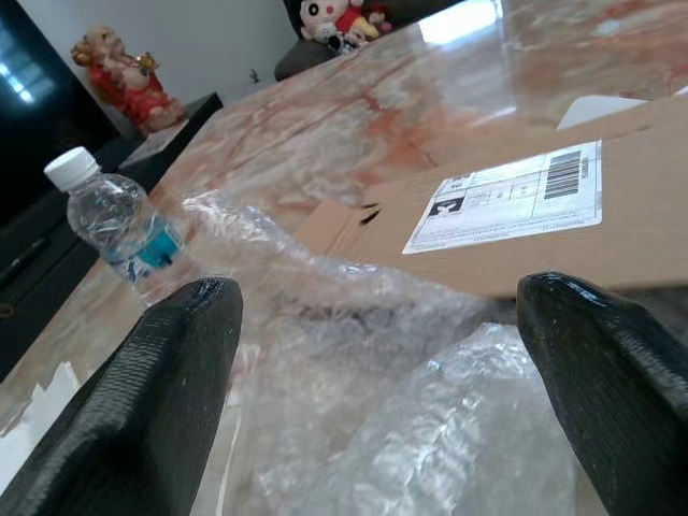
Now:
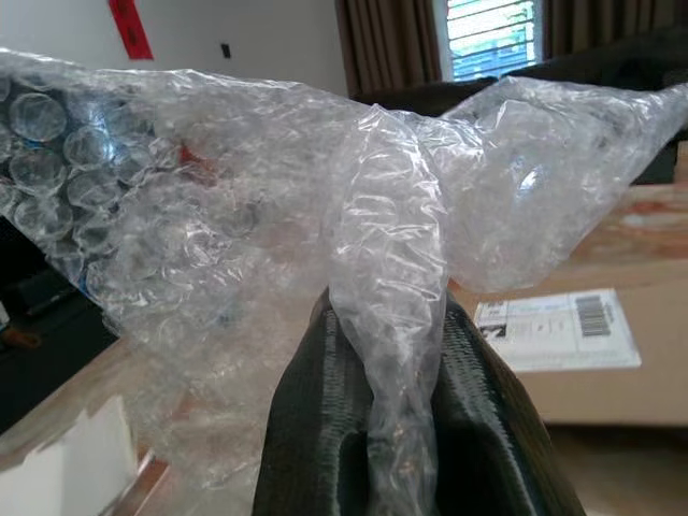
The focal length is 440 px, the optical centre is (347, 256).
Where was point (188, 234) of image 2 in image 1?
out of view
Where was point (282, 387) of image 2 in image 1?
on the gripper
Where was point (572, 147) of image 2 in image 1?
out of view
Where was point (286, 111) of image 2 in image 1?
out of view
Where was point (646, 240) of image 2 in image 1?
[625, 47]
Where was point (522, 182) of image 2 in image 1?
out of view
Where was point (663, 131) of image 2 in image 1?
out of view
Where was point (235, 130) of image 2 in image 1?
out of view
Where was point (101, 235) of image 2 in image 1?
out of view
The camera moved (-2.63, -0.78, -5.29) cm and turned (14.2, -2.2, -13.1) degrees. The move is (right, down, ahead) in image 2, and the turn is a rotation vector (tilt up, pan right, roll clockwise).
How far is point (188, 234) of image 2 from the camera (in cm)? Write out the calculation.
In image 1: out of view, so can't triangulate
Depth ≈ 12.2 cm
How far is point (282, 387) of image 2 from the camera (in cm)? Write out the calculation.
In image 1: it moves with the camera, so can't triangulate
Depth ≈ 6.3 cm
